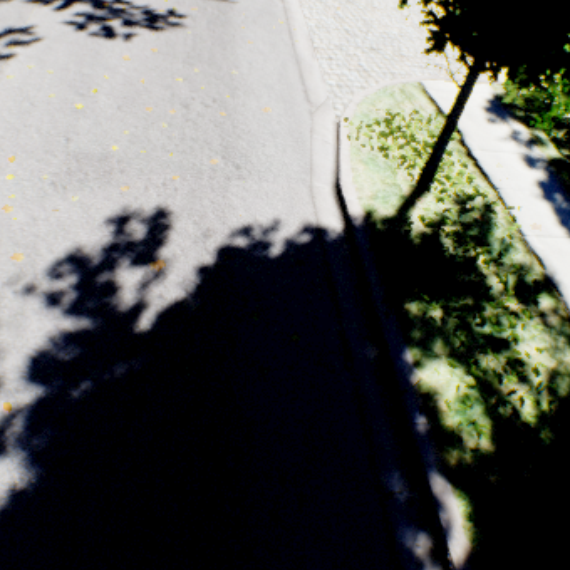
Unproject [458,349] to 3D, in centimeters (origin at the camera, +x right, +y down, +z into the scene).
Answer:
(161, 56, 520)

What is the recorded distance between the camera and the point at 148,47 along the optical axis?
26.0 ft

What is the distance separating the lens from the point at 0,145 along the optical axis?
5981 millimetres

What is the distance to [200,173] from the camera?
628cm

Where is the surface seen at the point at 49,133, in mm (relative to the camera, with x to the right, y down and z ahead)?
(-2858, -1839, 6259)

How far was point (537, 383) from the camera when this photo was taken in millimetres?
5114

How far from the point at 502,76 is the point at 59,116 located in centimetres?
770

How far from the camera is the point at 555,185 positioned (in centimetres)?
724

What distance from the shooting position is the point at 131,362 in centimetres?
465

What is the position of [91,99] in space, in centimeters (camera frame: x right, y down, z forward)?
(-259, -247, 681)

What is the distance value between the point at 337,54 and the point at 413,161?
3181 mm

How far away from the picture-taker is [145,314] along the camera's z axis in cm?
495

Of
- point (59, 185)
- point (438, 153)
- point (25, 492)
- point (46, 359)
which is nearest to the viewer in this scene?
point (25, 492)

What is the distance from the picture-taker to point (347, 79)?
27.2ft

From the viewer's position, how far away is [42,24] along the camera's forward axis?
25.7 ft

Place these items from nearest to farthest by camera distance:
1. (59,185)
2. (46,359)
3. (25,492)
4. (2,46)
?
(25,492) < (46,359) < (59,185) < (2,46)

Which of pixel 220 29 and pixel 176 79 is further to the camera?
pixel 220 29

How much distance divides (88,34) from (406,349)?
677 cm

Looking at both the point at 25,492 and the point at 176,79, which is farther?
the point at 176,79

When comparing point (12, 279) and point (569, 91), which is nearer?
point (12, 279)

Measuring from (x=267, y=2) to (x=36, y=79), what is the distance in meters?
5.04

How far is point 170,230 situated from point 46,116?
2487mm

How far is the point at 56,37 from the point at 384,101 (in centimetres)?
516
